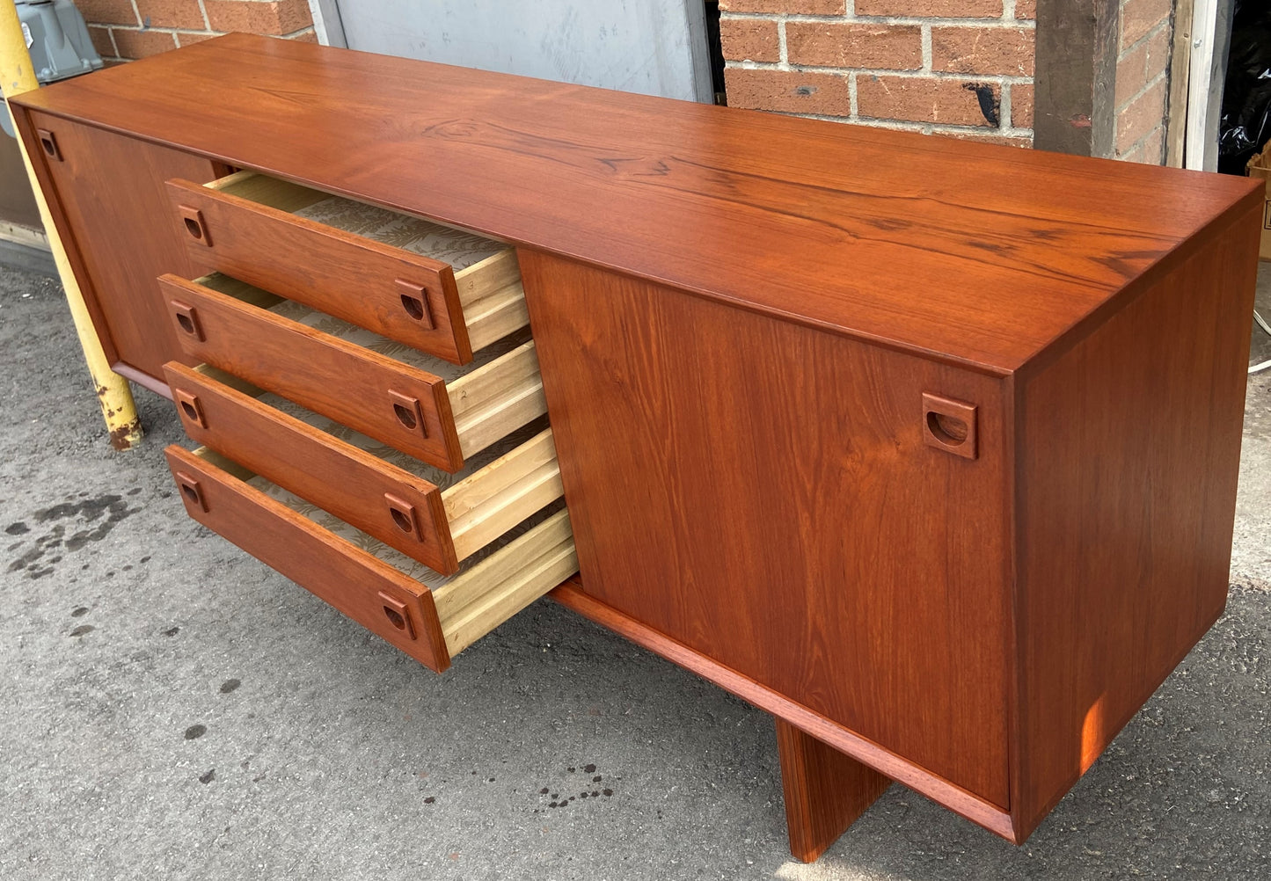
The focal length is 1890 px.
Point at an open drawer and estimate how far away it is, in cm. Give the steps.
Position in the image: (377, 567)
Endpoints: (183, 498), (530, 601)
Apparent size = sqrt((530 - 183)**2 + (601 - 498)**2) = 362 px
Physical size ~ 44.6 cm
Distance = focal length * physical size / apparent size = 1890 * 44.6 / 362 = 232.9 cm
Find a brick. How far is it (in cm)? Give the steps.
Position in the image: (924, 99)
Endpoints: (857, 94), (996, 107)
Apparent size = sqrt((996 - 857)**2 + (107 - 94)**2) = 140 px
Physical size ~ 18.6 cm
Distance = focal length * physical size / apparent size = 1890 * 18.6 / 140 = 251.1 cm
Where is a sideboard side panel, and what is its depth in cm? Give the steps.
Position in the image: (1128, 510)
Endpoints: (1022, 835), (1236, 220)
Apparent size = sqrt((1236 - 1022)**2 + (835 - 220)**2) = 651 px
Physical size ~ 67.6 cm
Distance = focal length * physical size / apparent size = 1890 * 67.6 / 651 = 196.3 cm
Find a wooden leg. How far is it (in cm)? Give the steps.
Position in the image: (821, 791)
Endpoints: (808, 735), (833, 843)
Apparent size = sqrt((833 - 808)**2 + (843 - 735)**2) = 111 px
Physical size ~ 13.3 cm
Distance = focal length * physical size / apparent size = 1890 * 13.3 / 111 = 226.5 cm
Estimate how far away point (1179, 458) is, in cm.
200.9
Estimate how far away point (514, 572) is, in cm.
230.2
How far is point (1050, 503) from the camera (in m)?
1.83
